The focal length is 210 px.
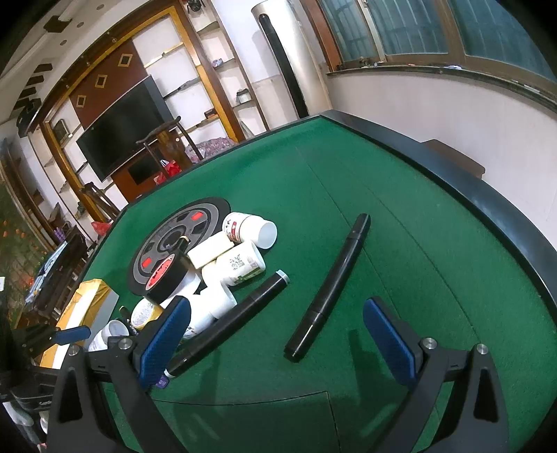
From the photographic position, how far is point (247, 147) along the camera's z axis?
0.600m

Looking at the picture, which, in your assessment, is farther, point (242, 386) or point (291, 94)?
point (291, 94)

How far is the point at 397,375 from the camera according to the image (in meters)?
0.065

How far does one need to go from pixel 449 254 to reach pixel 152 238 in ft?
1.528

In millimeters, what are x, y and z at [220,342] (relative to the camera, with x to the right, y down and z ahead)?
(-49, 92, 164)

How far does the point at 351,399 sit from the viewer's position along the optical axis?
102mm

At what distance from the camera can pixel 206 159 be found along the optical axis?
25.93 inches

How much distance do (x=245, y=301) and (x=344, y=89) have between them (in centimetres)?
188.3

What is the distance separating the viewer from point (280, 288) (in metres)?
0.184

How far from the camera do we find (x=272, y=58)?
62.80 inches

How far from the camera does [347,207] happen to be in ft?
0.795

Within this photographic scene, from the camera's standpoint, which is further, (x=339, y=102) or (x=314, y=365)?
(x=339, y=102)

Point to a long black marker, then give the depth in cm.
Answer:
(331, 289), 15.1 cm

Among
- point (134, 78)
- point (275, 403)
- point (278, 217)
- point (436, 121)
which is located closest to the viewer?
point (275, 403)

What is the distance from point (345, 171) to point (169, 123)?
153.9cm

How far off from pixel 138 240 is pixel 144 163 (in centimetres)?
209.9

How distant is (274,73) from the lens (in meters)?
1.705

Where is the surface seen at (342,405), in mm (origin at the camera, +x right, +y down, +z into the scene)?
(41, 109, 101)
